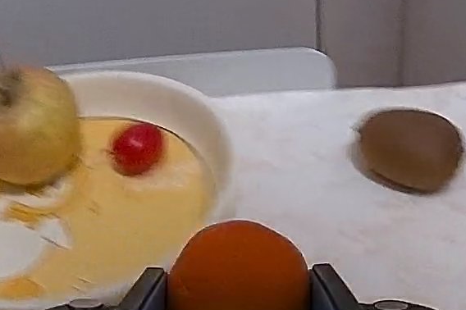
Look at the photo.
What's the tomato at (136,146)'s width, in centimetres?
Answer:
3.2 centimetres
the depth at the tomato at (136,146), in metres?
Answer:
0.355 metres
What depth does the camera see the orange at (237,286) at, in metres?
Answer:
0.132 metres
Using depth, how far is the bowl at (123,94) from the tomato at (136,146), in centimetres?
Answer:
6.3 centimetres
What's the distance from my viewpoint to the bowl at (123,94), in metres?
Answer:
0.404 metres
